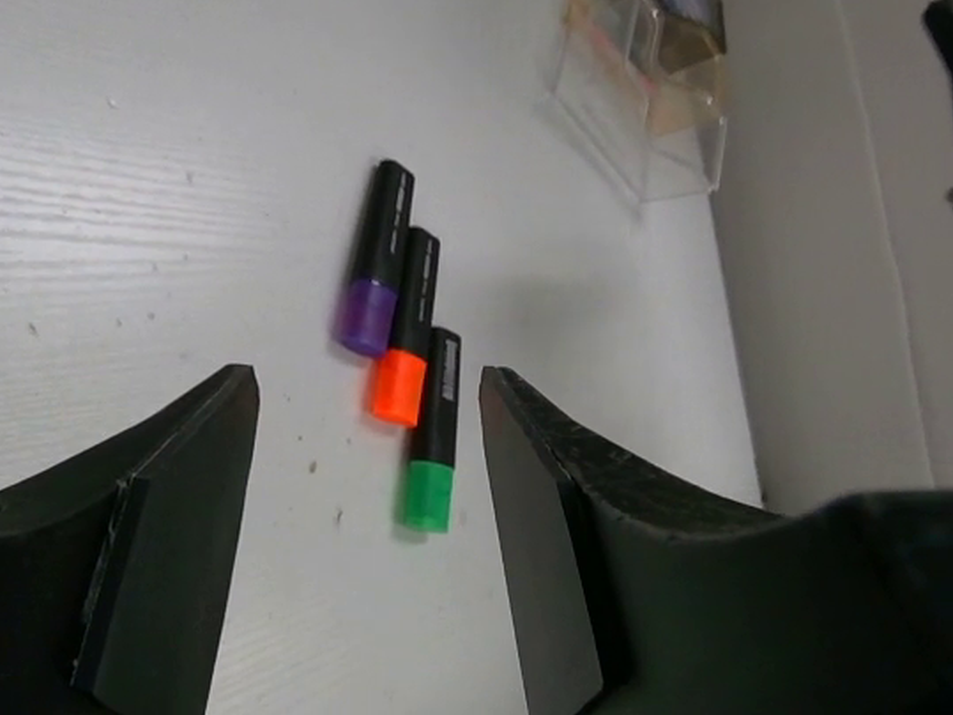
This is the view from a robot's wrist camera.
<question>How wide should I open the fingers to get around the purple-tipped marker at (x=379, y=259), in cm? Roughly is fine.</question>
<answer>About 2 cm.</answer>
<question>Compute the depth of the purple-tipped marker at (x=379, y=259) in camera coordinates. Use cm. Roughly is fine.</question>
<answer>About 34 cm.</answer>
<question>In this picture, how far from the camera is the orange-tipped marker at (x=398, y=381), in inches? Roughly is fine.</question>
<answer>About 13 in.</answer>
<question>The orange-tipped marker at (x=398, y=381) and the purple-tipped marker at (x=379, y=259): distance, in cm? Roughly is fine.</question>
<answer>About 6 cm.</answer>
